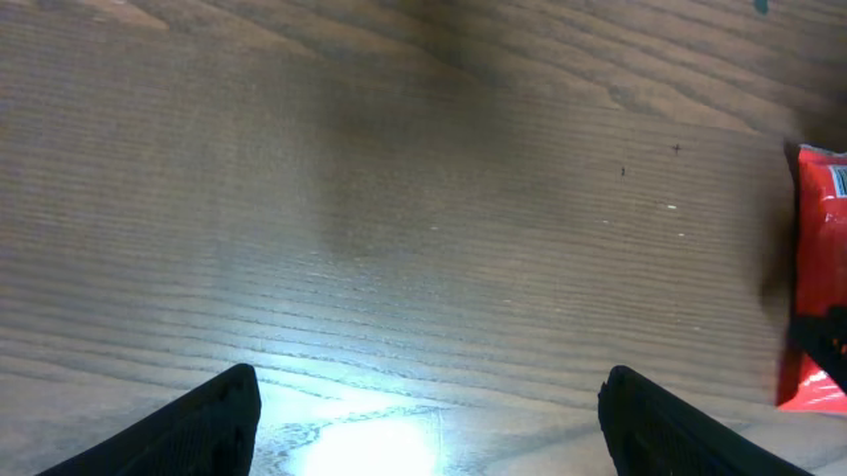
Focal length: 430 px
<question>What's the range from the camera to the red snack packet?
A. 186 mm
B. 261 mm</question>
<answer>B. 261 mm</answer>
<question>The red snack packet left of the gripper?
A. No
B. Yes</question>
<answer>A. No</answer>
